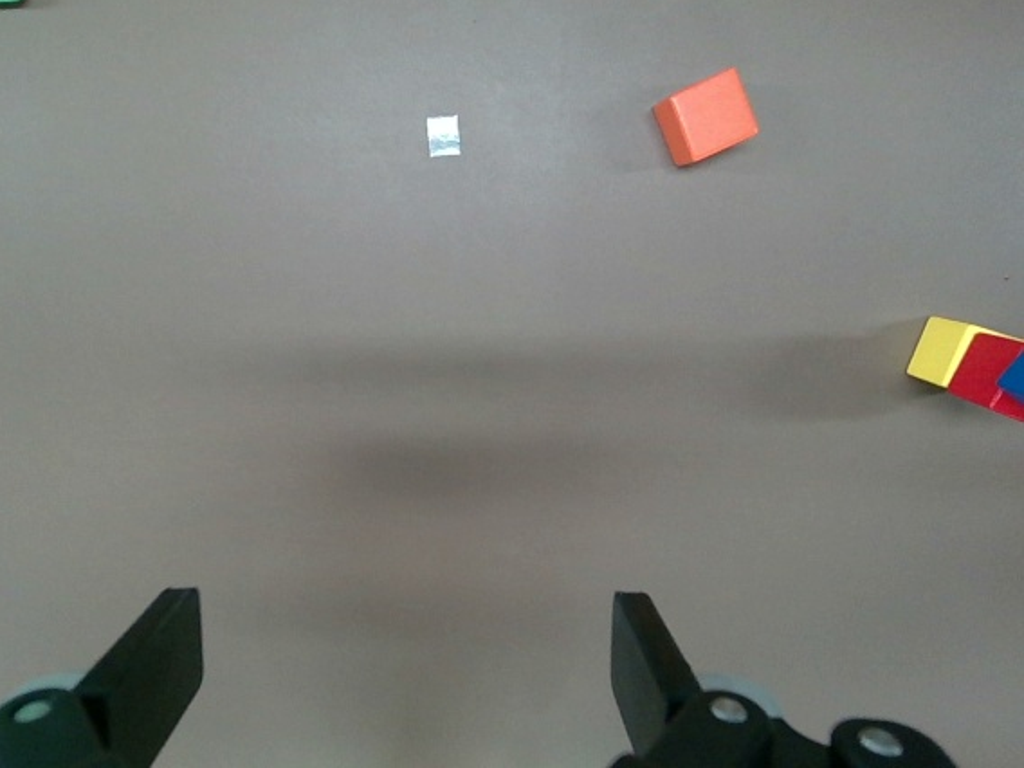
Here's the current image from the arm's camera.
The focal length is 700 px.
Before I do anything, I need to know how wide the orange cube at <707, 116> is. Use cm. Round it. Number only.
6
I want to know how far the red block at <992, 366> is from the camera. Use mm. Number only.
483
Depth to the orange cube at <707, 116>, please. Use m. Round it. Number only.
0.48
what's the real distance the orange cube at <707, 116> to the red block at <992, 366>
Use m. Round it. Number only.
0.27
